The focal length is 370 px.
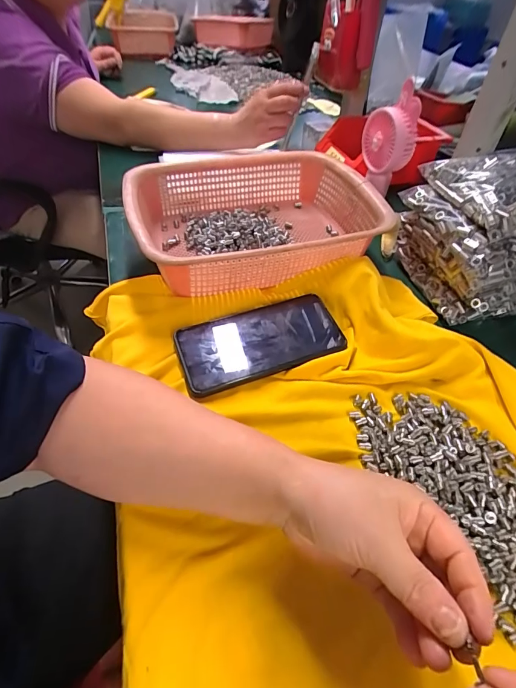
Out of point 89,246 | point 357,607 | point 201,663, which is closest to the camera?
point 201,663

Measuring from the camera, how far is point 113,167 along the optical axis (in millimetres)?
643

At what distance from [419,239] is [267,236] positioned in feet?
0.603

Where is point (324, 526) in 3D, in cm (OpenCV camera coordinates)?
(3.7, 10.1, 20.8)

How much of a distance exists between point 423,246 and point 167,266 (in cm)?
30.0

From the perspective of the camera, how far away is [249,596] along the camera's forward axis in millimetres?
245

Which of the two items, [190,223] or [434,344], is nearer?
[434,344]

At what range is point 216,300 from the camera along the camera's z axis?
41.0 cm

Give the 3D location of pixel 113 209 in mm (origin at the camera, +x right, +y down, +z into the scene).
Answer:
(-211, -196, 546)

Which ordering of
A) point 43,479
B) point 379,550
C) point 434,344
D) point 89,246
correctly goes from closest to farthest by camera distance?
point 379,550 → point 434,344 → point 43,479 → point 89,246

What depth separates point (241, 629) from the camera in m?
0.235

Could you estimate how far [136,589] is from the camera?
0.796 feet

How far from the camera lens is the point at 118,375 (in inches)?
10.87

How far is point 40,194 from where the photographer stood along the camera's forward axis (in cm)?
86.3

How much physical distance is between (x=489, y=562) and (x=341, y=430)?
0.136 metres

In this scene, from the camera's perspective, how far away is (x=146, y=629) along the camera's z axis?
0.230 metres

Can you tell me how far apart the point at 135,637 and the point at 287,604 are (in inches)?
3.78

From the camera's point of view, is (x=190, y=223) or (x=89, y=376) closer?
(x=89, y=376)

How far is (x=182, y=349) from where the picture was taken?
36.0cm

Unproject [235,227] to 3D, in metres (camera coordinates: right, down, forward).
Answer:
(-0.029, -0.149, 0.477)

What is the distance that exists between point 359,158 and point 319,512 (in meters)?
0.548

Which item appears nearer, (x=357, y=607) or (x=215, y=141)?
(x=357, y=607)

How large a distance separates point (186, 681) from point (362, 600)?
4.67 inches
